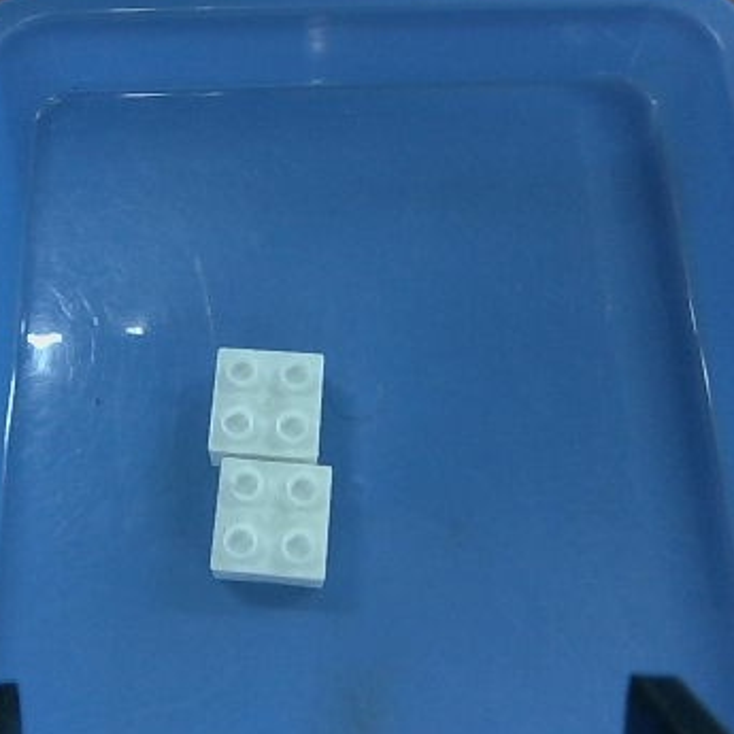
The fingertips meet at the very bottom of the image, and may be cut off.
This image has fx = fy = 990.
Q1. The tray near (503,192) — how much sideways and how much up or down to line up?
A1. Right 7.4 cm, up 9.0 cm

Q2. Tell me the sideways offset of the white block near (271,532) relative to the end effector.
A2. Left 0.5 cm

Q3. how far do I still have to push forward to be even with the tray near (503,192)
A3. 18.2 cm

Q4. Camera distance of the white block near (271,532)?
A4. 27.5 cm

